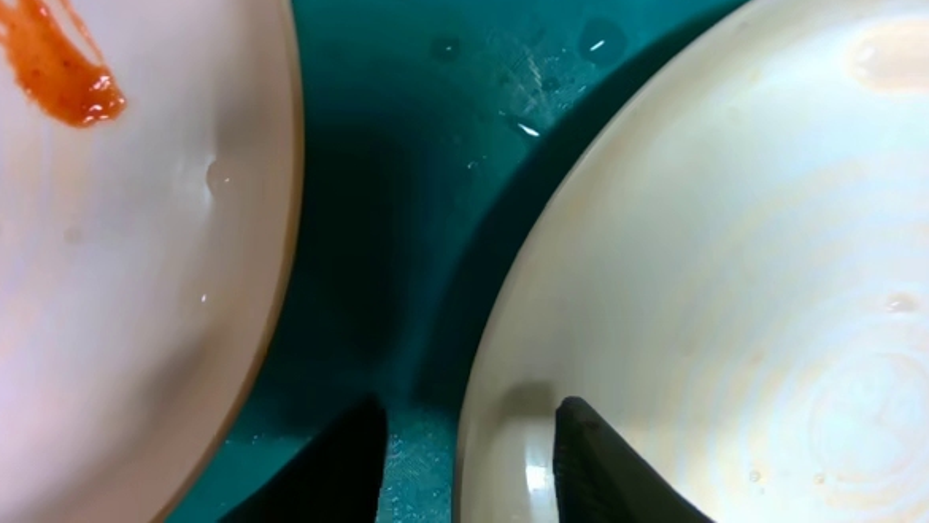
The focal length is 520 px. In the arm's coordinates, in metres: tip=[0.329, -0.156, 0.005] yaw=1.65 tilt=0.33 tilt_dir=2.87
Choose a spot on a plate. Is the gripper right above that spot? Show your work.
Plate: pixel (739, 299)
Going straight down, the gripper lands at: (462, 406)
Offset right in the picture ≈ 0.056 m
Offset up in the picture ≈ 0.021 m
Picture right, in the arm's axes = (cos(yaw), sin(yaw)) = (cos(1.65), sin(1.65)) = (-0.079, 0.997)
Picture up, in the arm's axes = (-sin(yaw), cos(yaw)) = (-0.997, -0.079)
Move = offset right × picture right + offset up × picture up = 0.056 × (-0.079, 0.997) + 0.021 × (-0.997, -0.079) = (-0.025, 0.054) m
Goal = tip + move = (0.329, -0.156) + (-0.025, 0.054) = (0.304, -0.102) m
Distance to move = √((-0.025)² + 0.054²) = 0.060 m
Lined up (within 0.02 m)? 0.060 ≥ 0.02, so no
